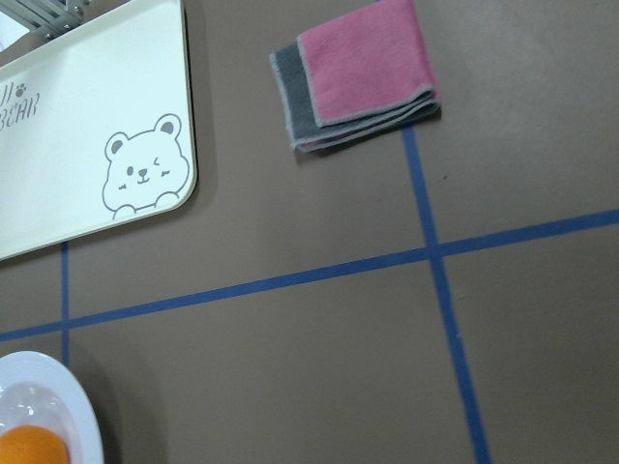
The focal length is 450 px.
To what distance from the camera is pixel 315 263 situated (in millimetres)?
381

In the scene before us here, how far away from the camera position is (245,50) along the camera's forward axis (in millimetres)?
460

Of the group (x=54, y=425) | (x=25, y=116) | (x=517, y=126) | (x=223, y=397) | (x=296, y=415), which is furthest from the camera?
(x=25, y=116)

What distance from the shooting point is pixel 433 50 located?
37.8cm

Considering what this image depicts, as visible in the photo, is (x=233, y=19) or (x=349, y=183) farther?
(x=233, y=19)

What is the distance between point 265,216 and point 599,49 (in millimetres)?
293

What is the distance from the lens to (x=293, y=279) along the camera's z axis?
15.20 inches

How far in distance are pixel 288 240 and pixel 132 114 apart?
0.25m

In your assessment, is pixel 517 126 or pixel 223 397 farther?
pixel 223 397

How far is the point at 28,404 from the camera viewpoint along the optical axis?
1.490ft

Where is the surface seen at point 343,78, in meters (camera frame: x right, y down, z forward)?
(0.030, -0.133, 0.390)

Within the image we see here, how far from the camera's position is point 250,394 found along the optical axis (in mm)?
380

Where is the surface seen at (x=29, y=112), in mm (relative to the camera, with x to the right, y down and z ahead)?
(-363, -153, 575)

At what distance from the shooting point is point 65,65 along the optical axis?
0.57m

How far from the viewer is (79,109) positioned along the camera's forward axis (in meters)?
0.54

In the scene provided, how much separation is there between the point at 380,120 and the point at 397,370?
0.20 meters

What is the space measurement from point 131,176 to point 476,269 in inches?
14.25

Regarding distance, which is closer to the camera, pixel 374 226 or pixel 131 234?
pixel 374 226

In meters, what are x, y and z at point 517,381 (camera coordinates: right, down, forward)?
(0.142, 0.103, 0.304)

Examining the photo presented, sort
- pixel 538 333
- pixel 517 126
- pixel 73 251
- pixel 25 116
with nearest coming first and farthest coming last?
1. pixel 538 333
2. pixel 517 126
3. pixel 73 251
4. pixel 25 116

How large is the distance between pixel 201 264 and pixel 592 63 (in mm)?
362

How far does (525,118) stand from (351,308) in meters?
0.20

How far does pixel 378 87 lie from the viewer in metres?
0.38
